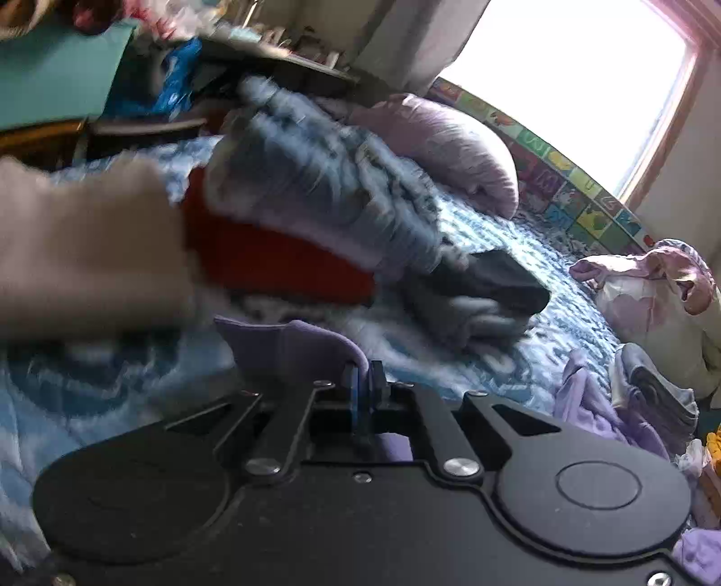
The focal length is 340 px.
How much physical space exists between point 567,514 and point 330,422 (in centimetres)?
7.0

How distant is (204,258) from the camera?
0.873 ft

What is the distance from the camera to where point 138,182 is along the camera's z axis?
274 millimetres

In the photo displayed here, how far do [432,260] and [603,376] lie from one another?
0.505 meters

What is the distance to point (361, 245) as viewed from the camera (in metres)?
0.284

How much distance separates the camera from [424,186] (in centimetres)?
36.0

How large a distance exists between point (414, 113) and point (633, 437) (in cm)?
119.5

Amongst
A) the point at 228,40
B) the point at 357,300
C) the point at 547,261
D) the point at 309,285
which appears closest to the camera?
the point at 309,285

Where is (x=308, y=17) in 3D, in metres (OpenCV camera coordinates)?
(-0.307, -1.570, 1.468)

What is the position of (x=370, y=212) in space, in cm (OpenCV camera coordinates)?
(0.7, -6.1, 26.0)

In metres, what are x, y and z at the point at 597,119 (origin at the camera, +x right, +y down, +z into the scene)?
(1.236, -0.888, 1.278)

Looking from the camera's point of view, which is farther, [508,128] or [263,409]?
[508,128]

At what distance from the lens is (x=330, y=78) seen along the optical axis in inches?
55.74

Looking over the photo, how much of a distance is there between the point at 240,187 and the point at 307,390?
17.8 cm

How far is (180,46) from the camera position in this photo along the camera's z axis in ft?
2.136

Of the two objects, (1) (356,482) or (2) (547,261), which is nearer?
(1) (356,482)

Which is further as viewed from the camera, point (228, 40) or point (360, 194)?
point (228, 40)

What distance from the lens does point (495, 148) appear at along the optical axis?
1166 mm

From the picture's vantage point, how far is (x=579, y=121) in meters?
1.322

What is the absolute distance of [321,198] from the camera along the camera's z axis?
240 mm

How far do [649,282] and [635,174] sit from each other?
97.6 cm

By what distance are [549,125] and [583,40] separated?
22.61 inches

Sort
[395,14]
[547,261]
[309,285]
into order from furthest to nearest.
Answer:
[395,14] → [547,261] → [309,285]
